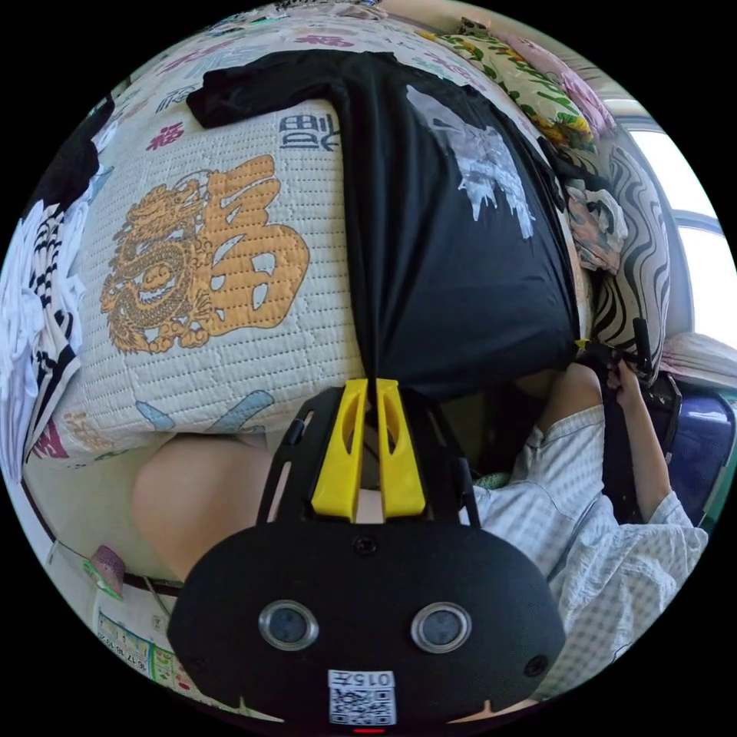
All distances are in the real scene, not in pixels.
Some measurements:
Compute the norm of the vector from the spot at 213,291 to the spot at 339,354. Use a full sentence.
A string stretched from the spot at 213,291 to the spot at 339,354 would measure 114 mm.

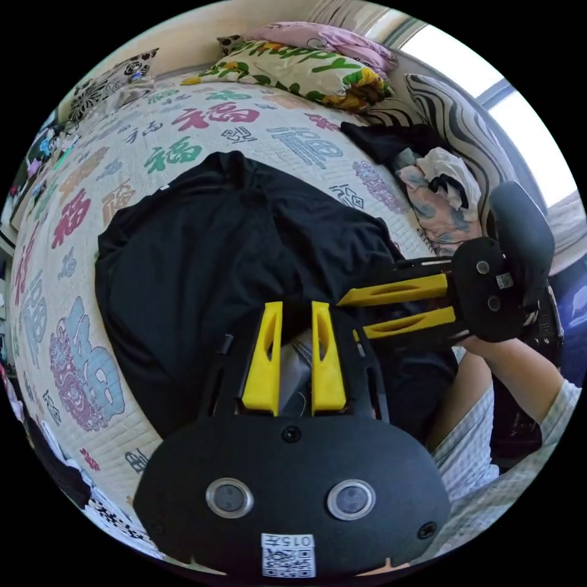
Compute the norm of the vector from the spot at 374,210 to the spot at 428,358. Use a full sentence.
A string stretched from the spot at 374,210 to the spot at 428,358 would measure 287 mm.

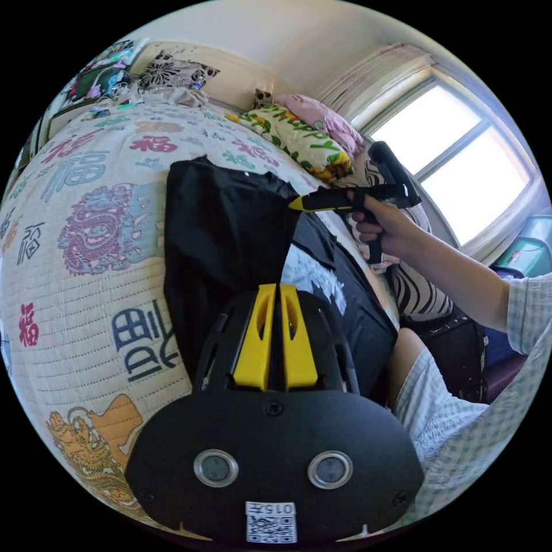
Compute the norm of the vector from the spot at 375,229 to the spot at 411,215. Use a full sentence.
A string stretched from the spot at 375,229 to the spot at 411,215 would measure 666 mm.

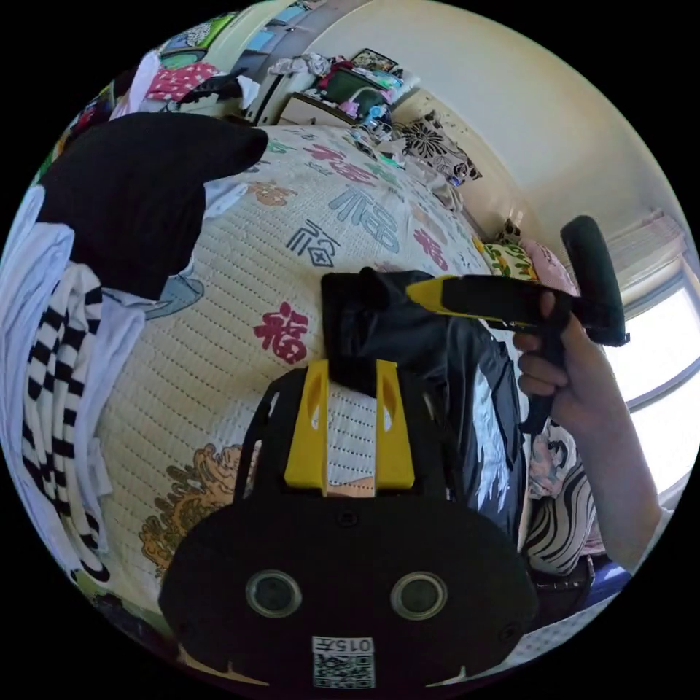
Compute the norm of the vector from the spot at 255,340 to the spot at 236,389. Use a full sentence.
A string stretched from the spot at 255,340 to the spot at 236,389 would measure 39 mm.

